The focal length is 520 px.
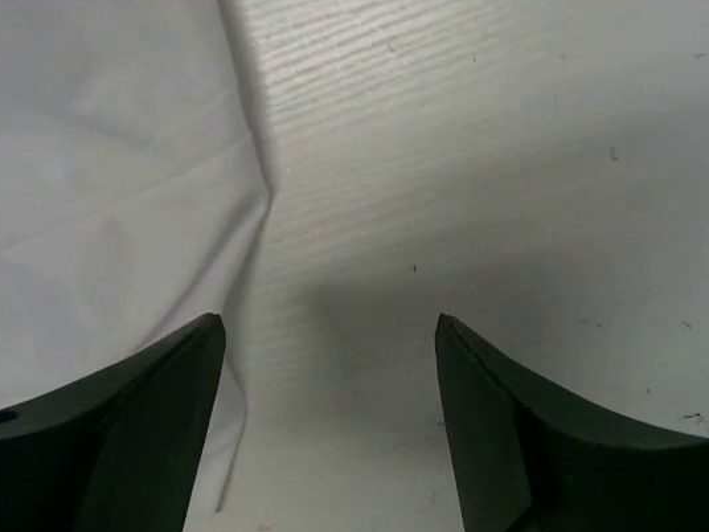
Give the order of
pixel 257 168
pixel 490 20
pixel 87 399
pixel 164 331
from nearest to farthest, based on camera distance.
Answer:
pixel 87 399
pixel 490 20
pixel 257 168
pixel 164 331

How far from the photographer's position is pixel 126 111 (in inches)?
7.13

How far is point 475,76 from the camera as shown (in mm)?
164

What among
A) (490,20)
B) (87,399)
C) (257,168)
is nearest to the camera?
(87,399)

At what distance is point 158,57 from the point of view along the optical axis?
0.174 m

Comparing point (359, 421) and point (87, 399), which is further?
point (359, 421)

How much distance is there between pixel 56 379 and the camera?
0.218 m

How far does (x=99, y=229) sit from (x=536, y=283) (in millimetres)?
162

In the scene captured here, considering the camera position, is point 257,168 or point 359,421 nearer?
point 257,168

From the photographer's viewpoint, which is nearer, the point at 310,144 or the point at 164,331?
the point at 310,144

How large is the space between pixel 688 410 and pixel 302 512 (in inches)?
6.23

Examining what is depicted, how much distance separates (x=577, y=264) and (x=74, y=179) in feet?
0.602

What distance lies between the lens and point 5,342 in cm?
21.5

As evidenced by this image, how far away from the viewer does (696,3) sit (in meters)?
0.151

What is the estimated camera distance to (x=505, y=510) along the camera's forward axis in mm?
85

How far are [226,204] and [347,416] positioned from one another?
0.094m

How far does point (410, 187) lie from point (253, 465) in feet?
0.440

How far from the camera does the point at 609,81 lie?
0.160m

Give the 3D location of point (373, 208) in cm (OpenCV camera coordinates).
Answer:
(0.7, -2.0, 18.0)

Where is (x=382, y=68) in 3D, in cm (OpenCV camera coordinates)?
(0.9, -6.4, 16.7)

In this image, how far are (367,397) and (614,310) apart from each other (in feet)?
0.313

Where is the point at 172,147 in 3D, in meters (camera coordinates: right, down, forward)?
(-0.064, -0.042, 0.183)

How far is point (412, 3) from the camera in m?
0.160
